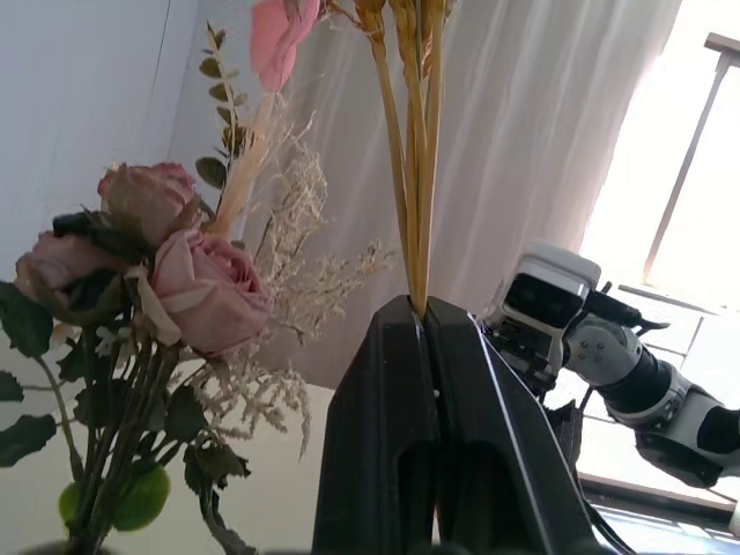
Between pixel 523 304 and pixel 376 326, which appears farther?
pixel 523 304

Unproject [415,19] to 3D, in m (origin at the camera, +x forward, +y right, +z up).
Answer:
(0.090, 0.009, 0.052)

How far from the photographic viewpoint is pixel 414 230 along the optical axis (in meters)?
0.09

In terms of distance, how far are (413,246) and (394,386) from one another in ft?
0.10

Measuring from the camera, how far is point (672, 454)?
14.42 inches

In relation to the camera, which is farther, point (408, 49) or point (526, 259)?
point (526, 259)

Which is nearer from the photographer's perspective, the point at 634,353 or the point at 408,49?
the point at 408,49

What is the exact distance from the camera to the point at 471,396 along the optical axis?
6.6 centimetres

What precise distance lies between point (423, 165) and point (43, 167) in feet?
2.85

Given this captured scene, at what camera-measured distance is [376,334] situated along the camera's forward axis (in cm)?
7.8

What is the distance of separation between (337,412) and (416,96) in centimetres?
6.2

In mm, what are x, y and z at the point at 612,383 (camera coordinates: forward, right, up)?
(352, 189, -81)

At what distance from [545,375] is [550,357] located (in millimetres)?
12

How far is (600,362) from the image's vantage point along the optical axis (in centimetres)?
34.1

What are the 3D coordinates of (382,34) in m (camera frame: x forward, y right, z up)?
(0.098, 0.003, 0.053)

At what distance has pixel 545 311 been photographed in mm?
293

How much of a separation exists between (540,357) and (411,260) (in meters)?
0.23

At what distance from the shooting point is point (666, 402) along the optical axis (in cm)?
35.6

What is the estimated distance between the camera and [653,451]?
37.3 cm

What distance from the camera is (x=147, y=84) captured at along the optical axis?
0.90m

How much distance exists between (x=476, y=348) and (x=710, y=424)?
38.7 centimetres
